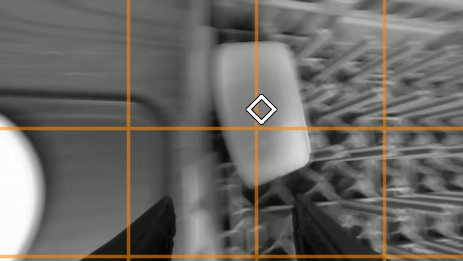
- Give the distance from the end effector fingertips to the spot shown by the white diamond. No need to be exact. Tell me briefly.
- The fingertips are 4 inches from the spot shown by the white diamond.
